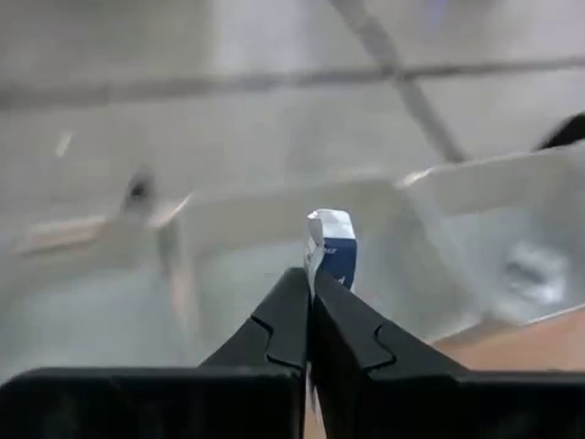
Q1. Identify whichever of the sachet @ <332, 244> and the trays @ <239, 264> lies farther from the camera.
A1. the trays

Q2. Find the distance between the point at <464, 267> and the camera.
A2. 30 cm

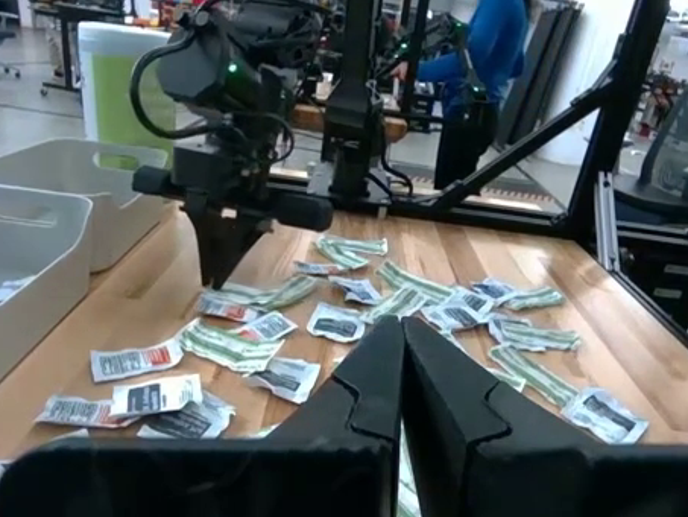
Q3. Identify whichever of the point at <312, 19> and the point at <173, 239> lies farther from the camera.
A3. the point at <173, 239>

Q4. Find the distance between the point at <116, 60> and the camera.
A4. 58 cm

